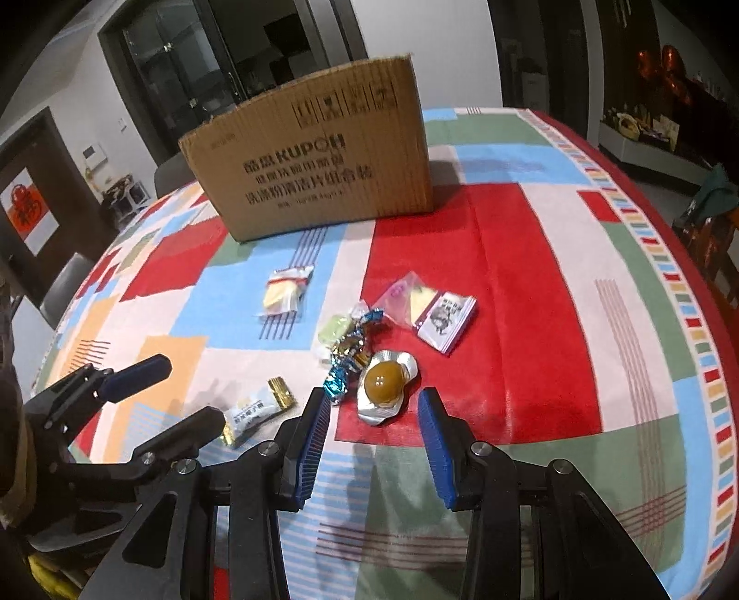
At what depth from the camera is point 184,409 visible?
0.622 ft

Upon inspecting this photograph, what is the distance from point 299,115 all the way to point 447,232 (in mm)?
162

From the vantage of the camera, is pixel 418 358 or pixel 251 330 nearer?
pixel 418 358

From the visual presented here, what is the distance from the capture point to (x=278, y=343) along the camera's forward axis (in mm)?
207

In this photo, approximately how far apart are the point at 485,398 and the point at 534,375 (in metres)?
0.034

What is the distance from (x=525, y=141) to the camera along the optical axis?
13.28 inches

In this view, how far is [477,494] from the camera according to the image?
0.208 ft

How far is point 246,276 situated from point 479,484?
0.906ft

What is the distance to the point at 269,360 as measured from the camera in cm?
19.9

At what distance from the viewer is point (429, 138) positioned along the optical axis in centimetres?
39.6

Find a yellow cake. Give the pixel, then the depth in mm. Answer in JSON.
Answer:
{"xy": [284, 293], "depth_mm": 224}

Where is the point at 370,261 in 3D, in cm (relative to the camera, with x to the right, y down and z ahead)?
(-0.3, -4.7, 23.6)

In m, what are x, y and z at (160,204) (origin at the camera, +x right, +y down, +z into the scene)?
(-0.728, -0.386, 0.711)

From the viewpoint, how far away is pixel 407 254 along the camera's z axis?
23.1 centimetres

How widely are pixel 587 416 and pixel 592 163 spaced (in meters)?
0.368

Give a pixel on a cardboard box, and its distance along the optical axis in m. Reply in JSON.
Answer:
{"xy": [319, 157], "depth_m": 0.216}

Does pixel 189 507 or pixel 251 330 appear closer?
pixel 189 507

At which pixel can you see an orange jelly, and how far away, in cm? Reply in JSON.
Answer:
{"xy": [384, 383], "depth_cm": 15.2}

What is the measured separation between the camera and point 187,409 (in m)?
0.189

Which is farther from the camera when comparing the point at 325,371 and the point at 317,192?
the point at 317,192
